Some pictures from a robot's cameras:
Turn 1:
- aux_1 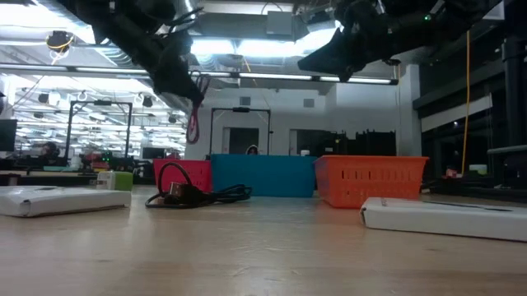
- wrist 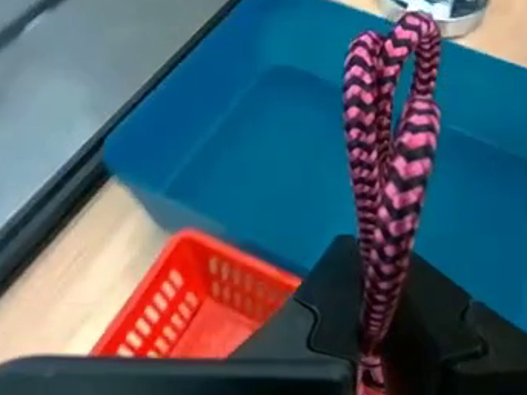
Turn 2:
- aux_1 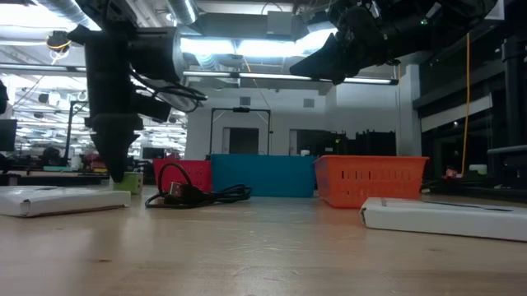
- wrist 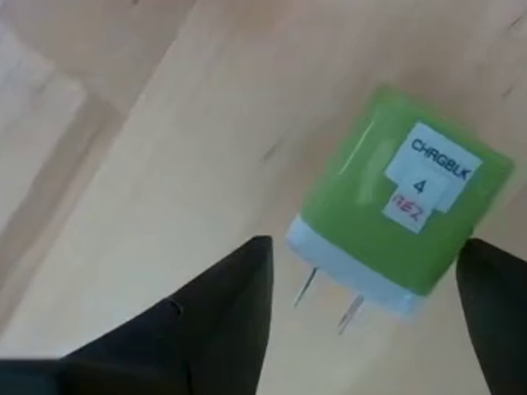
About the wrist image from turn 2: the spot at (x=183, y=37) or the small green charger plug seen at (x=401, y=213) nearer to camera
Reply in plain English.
The small green charger plug seen at (x=401, y=213) is closer.

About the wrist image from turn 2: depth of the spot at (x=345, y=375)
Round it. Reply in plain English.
Depth: 14 centimetres.

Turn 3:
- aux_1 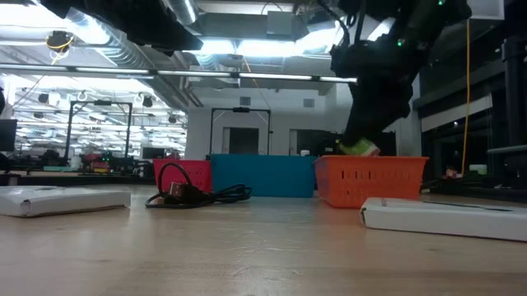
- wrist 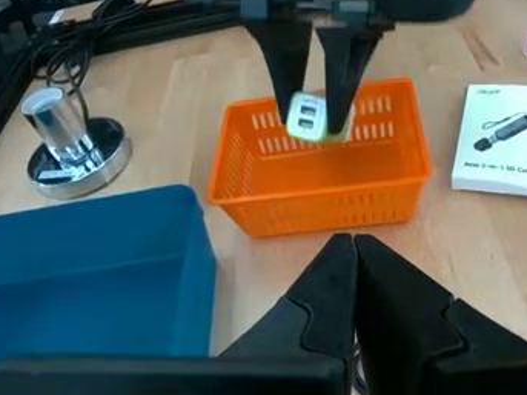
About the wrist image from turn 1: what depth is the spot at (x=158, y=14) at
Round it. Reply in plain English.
It's roughly 169 centimetres from the lens.

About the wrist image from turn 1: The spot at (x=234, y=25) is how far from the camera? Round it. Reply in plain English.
33 centimetres, roughly.

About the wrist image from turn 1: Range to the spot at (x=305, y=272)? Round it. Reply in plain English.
The depth is 24 centimetres.

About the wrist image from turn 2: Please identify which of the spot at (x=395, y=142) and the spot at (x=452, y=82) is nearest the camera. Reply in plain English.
The spot at (x=395, y=142) is in front.

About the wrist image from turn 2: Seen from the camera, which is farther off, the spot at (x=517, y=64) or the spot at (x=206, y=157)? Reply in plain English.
That would be the spot at (x=206, y=157).

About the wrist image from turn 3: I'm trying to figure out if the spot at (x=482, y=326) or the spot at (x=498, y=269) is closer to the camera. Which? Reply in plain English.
The spot at (x=482, y=326) is closest.

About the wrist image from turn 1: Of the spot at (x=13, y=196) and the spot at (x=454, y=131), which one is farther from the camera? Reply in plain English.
The spot at (x=13, y=196) is the more distant one.

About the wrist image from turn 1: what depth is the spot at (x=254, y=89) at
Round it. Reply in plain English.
Close to 38 centimetres.

